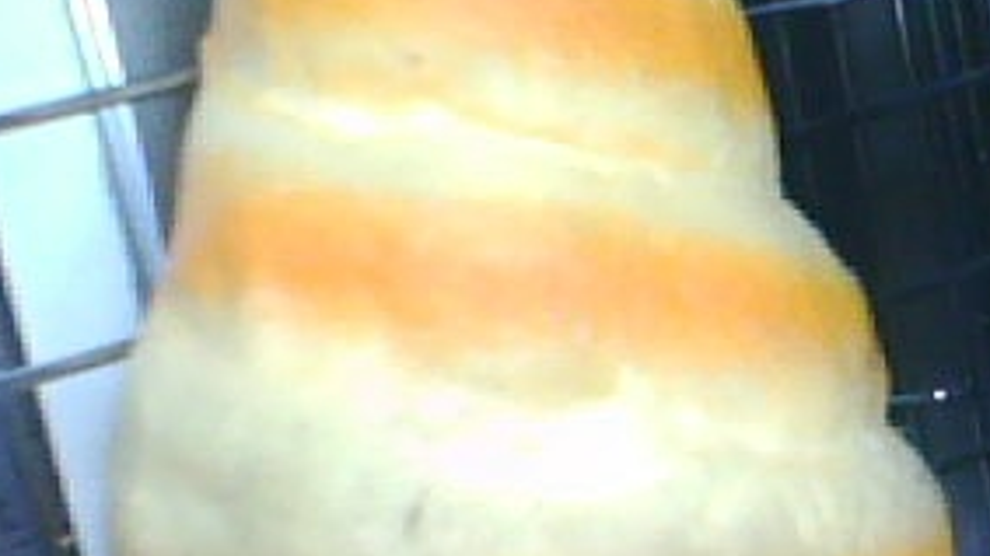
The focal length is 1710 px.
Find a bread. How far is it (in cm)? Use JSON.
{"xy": [533, 526], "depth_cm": 13.3}
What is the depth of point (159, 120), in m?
0.20
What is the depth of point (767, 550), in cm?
13.7
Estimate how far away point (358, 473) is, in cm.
13.3
